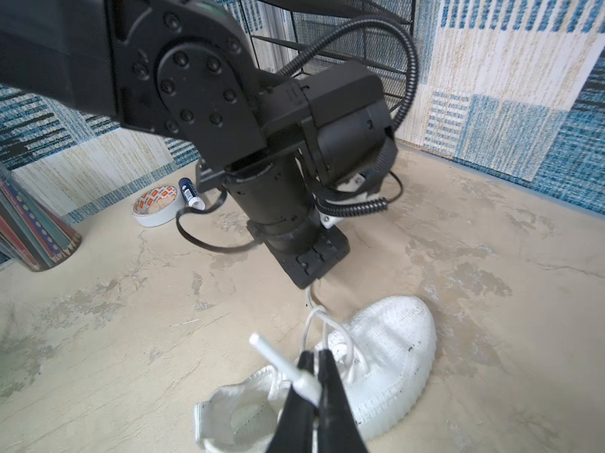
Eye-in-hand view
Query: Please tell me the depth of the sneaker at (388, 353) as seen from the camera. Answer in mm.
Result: ~247mm
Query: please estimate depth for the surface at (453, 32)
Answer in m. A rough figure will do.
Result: ~0.39m
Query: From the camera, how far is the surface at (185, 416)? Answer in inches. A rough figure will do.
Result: ~11in
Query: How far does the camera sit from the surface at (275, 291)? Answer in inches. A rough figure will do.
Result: ~14in
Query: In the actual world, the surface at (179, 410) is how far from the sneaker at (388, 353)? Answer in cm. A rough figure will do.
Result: ~22cm
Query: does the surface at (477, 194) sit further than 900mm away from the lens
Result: No
